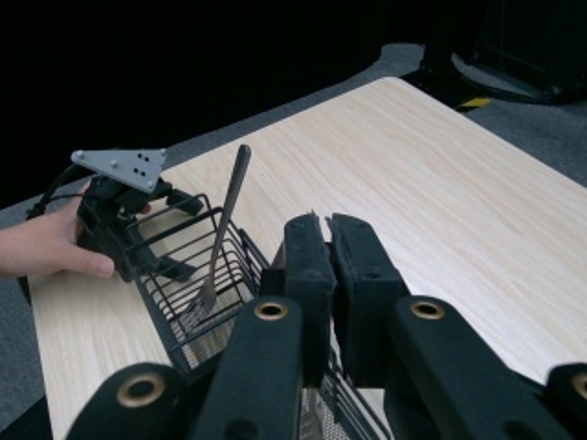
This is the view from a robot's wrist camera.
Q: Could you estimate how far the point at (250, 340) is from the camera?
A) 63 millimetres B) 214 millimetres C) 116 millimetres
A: A
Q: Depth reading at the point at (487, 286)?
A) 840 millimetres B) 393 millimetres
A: B
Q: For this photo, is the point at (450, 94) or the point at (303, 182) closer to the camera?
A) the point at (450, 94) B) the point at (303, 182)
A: B
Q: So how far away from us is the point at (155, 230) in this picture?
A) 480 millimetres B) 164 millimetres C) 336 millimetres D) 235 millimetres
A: A
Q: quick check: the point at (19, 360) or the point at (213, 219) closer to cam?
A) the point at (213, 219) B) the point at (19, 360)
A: A
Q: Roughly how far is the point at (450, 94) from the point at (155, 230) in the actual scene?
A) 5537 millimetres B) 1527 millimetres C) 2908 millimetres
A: B
